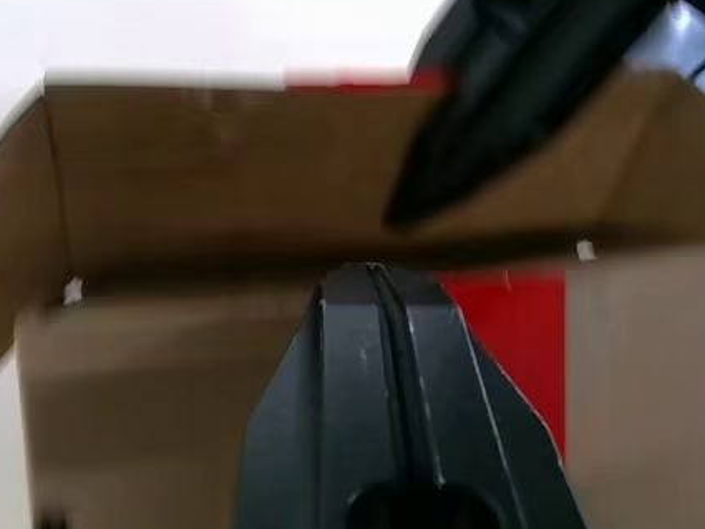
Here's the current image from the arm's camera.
From the camera's viewpoint, the farther of the spot at pixel (455, 53) and the spot at pixel (330, 344) is the spot at pixel (455, 53).
Of the spot at pixel (657, 140) and the spot at pixel (196, 115), the shallower in depth is the spot at pixel (196, 115).
In this photo, of the spot at pixel (452, 115) and the spot at pixel (543, 387), the more distant one is the spot at pixel (452, 115).
Measured from the camera, the spot at pixel (450, 82) is 14.9cm away.
Going straight from the spot at pixel (330, 344) to the spot at pixel (543, 387) covers 6.4cm.
The estimated distance from the spot at pixel (455, 53) to the spot at pixel (450, 82) is 1.0cm.
